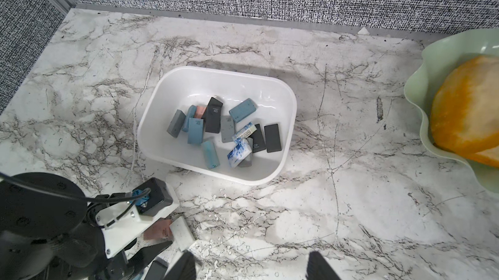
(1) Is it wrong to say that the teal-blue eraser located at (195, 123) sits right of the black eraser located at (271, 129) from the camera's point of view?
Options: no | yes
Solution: yes
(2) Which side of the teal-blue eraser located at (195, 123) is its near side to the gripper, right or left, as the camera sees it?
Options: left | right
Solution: right
